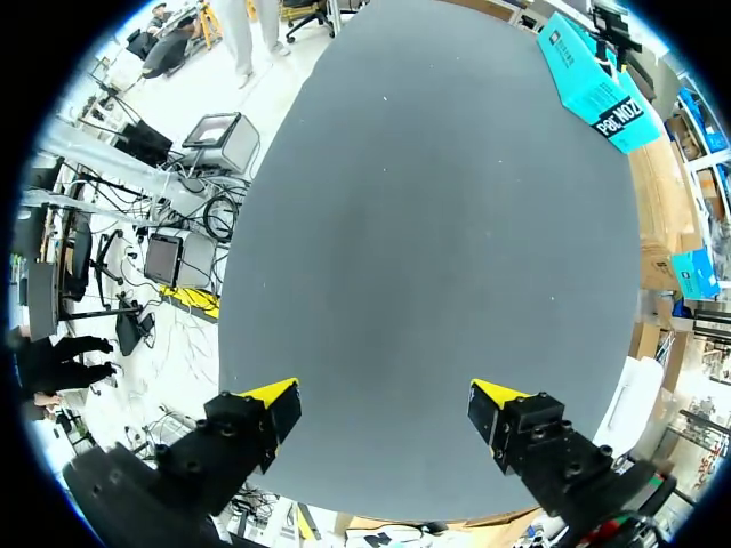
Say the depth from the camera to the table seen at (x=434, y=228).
26.2 centimetres
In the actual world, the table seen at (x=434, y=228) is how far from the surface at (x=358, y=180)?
10.5 centimetres
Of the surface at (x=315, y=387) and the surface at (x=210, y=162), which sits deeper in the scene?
The surface at (x=210, y=162)
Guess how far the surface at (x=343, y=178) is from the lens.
25.9 centimetres
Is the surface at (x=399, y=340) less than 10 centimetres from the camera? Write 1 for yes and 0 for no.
0
